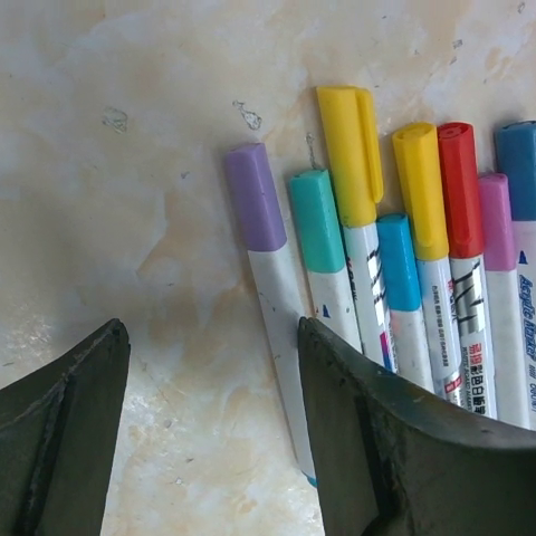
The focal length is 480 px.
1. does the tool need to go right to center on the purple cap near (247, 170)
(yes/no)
Yes
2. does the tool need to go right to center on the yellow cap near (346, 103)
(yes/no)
Yes
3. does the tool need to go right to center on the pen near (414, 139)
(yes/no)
Yes
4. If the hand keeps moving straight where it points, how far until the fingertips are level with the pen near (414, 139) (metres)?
The gripper's remaining advance to be level with the pen near (414, 139) is 0.038 m.
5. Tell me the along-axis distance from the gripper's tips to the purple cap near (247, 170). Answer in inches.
Only counting the approach direction, the purple cap near (247, 170) is forward of the fingertip plane by 1.2 in.
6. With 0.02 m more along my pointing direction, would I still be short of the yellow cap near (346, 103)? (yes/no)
Yes
